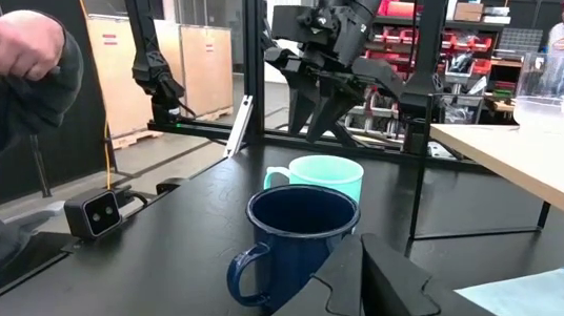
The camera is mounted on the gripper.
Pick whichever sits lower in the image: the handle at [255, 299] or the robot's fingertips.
the handle at [255, 299]
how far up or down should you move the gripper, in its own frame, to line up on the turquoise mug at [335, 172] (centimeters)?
7.6 cm down
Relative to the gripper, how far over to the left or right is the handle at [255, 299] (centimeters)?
7.1 cm left
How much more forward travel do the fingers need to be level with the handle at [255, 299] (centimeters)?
14.4 cm
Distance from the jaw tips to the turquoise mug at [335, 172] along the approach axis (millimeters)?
315 mm
